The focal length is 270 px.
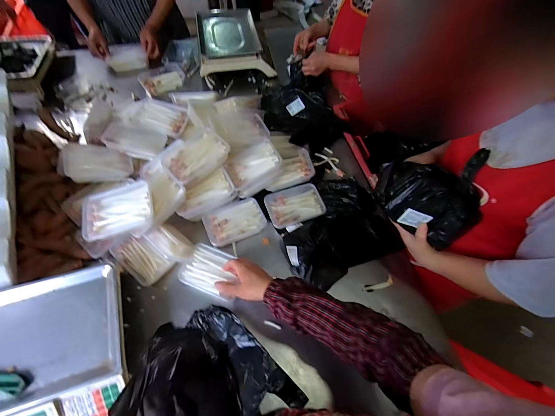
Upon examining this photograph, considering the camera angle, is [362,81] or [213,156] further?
[362,81]

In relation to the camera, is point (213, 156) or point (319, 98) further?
point (319, 98)

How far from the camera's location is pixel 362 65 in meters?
1.330

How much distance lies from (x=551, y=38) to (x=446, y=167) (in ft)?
1.082

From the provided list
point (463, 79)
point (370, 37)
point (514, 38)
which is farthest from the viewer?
point (370, 37)

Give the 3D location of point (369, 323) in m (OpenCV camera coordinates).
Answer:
(0.143, 0.178, 0.422)

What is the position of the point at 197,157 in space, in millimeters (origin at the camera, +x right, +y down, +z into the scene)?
(-205, -131, 704)

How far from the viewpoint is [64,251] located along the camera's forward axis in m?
0.722

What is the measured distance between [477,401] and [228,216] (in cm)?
64.0

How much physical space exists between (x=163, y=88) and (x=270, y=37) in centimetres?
63.1

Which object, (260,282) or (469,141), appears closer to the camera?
(260,282)

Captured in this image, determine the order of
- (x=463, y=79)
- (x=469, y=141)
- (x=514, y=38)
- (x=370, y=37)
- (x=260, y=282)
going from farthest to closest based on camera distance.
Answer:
(x=370, y=37) > (x=463, y=79) > (x=514, y=38) > (x=469, y=141) > (x=260, y=282)

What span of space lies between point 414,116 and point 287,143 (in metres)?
0.624

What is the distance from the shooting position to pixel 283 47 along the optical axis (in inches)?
53.44

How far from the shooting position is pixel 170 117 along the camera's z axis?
877mm

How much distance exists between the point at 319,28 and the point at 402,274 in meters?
0.918

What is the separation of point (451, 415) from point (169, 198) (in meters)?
0.646

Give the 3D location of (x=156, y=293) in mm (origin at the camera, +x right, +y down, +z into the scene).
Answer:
(-317, 223, 713)

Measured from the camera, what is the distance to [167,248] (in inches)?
26.79

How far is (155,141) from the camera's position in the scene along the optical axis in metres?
0.814

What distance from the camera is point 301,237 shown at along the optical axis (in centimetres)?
70.4

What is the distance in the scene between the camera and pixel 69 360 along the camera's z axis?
22.12 inches

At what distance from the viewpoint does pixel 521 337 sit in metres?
1.383
